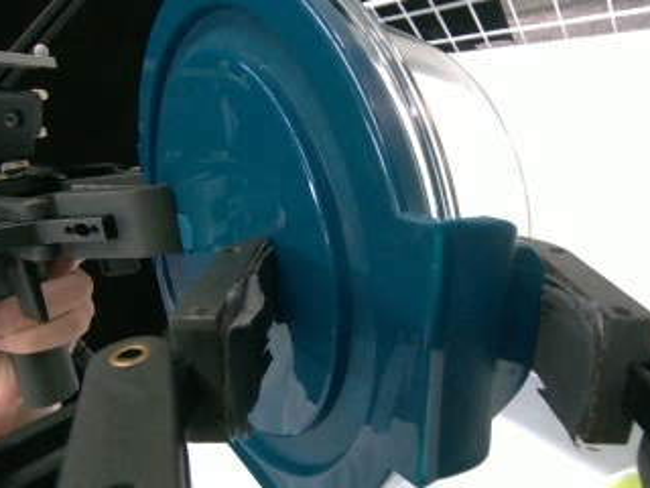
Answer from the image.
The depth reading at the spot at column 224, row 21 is 11 cm.
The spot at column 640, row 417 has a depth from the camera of 6 cm.
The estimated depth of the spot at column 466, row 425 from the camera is 7 cm.
